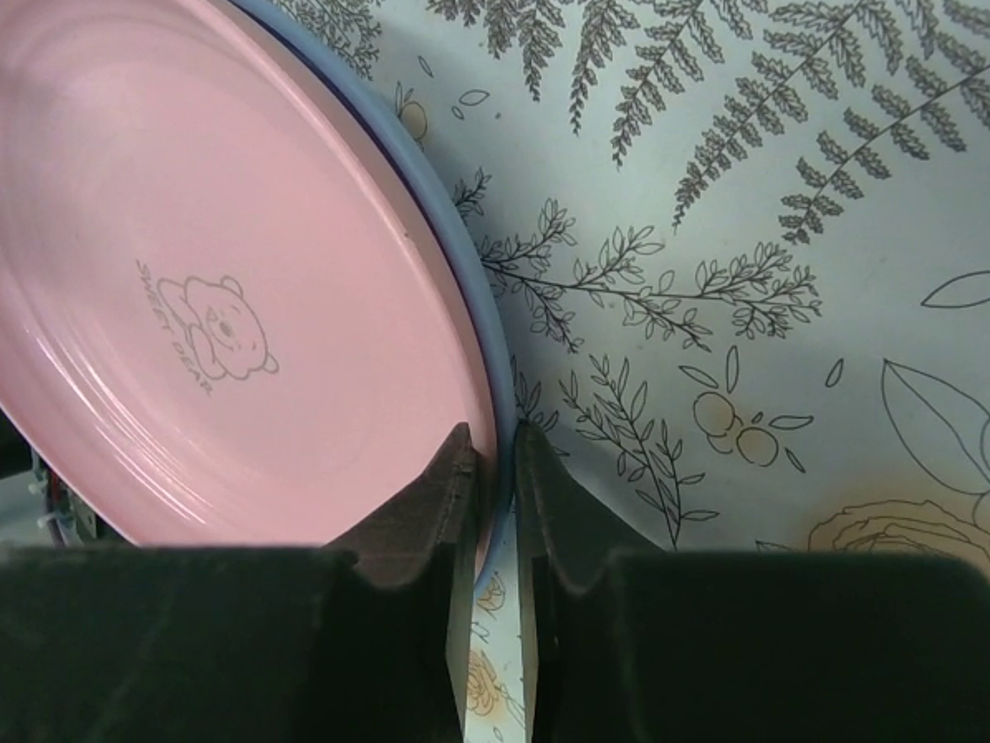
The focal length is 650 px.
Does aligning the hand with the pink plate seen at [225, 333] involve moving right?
No.
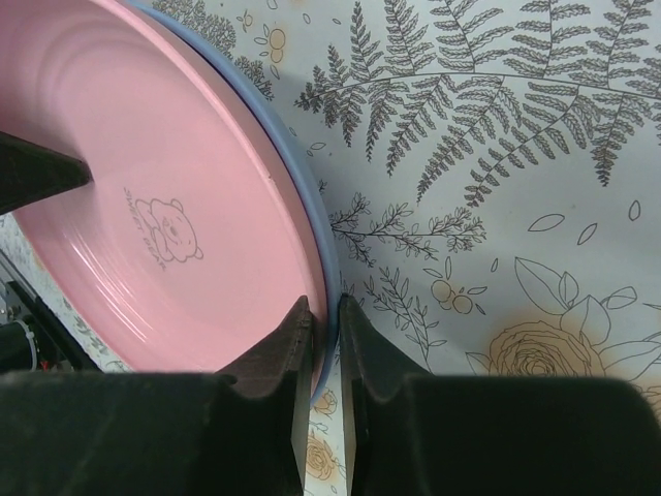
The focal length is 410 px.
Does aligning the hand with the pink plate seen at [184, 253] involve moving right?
No.
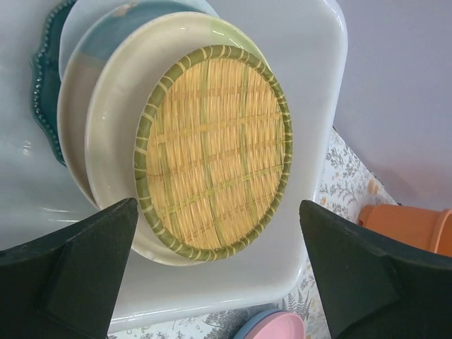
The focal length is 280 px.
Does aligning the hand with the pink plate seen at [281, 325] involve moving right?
Yes.
